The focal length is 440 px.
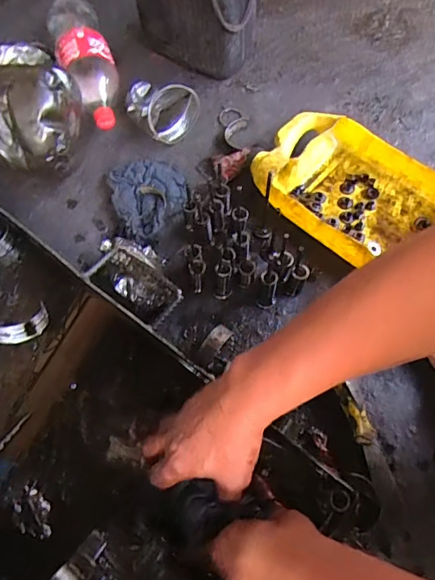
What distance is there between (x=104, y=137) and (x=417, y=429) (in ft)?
2.107

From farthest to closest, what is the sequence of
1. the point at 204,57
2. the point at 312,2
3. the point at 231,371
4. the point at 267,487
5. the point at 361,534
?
the point at 312,2
the point at 204,57
the point at 361,534
the point at 267,487
the point at 231,371

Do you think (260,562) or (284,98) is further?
(284,98)

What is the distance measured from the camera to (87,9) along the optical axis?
779 mm

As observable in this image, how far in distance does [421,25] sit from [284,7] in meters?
0.264

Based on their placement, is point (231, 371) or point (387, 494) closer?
point (231, 371)

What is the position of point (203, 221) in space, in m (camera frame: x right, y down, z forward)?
(-0.020, -0.098, 0.624)

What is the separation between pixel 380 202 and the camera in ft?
2.219

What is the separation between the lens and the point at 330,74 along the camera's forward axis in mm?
800

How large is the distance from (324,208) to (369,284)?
416 millimetres

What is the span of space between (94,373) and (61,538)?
0.188 meters

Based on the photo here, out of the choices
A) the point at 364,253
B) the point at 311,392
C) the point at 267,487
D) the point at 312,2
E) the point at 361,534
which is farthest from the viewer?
the point at 312,2

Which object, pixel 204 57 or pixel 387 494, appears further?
pixel 204 57

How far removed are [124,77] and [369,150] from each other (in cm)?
54.6

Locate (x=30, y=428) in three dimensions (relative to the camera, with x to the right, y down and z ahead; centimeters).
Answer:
(-23.7, 17.4, 56.1)

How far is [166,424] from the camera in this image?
44.1cm

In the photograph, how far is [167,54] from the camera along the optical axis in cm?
80.5

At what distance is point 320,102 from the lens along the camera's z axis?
2.546 ft

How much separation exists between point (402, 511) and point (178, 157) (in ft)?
1.935

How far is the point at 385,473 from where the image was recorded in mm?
528

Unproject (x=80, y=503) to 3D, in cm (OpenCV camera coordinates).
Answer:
(-15.9, 24.8, 51.8)

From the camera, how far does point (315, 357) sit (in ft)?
1.036

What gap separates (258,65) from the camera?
2.664 feet
